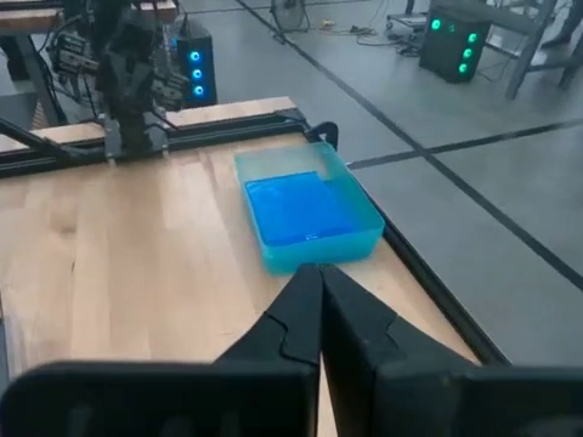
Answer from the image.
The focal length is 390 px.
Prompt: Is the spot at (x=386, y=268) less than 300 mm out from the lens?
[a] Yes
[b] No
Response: b

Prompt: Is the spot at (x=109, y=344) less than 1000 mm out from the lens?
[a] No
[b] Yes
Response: b

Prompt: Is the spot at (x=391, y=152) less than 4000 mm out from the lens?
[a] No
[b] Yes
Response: b

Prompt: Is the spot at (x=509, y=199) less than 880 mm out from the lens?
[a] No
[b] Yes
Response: a

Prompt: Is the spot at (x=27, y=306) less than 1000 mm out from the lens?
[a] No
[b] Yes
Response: b

